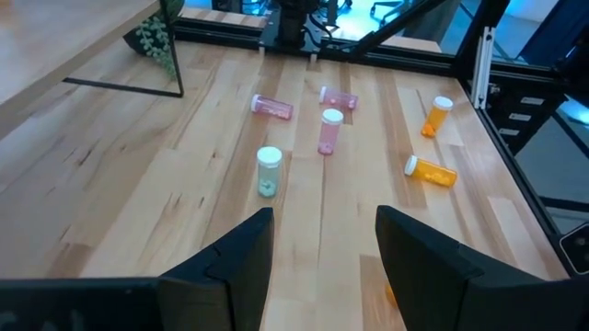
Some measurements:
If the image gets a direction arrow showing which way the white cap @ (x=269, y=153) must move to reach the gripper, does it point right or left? right
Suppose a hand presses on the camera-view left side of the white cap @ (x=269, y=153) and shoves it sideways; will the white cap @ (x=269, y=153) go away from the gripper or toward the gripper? toward the gripper
